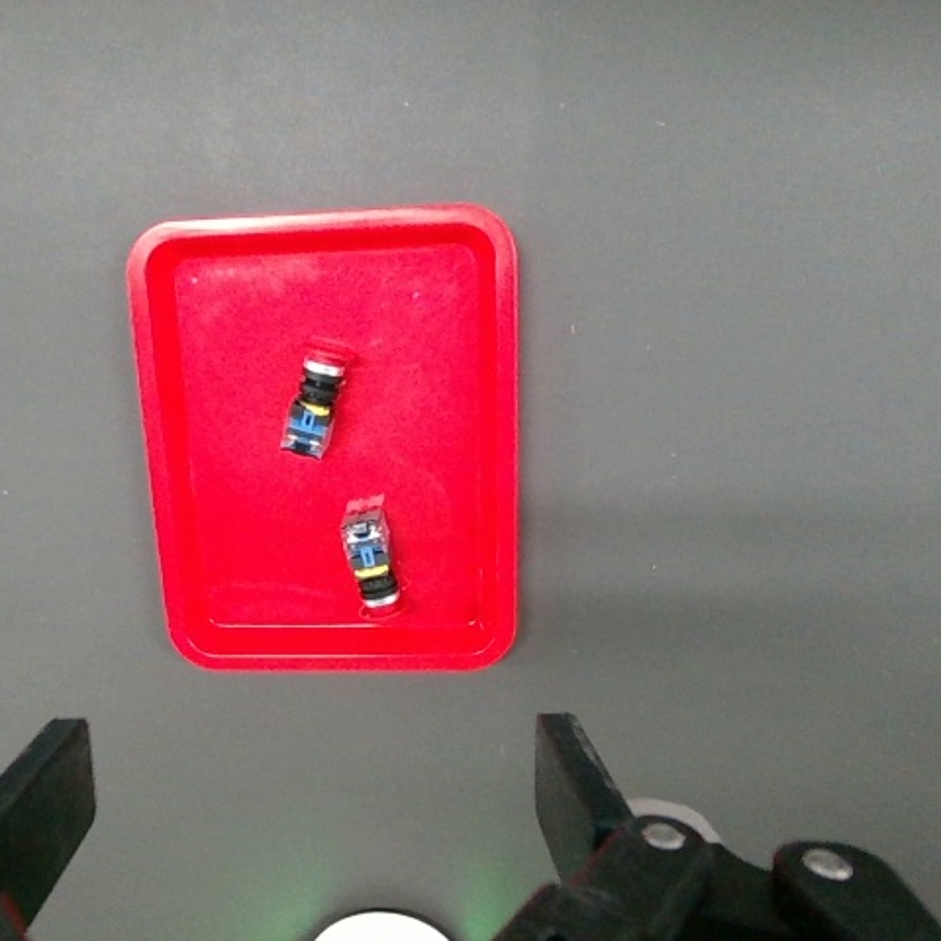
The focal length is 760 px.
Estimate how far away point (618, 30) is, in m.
0.49
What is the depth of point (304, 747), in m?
0.63
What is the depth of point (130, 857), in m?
0.68
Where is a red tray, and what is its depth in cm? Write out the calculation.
Position in the image: (408, 289)
Edge pixels: (319, 214), (337, 667)
Size in pixels = √((337 - 319)² + (667 - 214)²) = 453 px
Real size ≈ 33.1 cm
Depth = focal length · real size / size in pixels = 760 · 33.1 / 453 = 55.5 cm
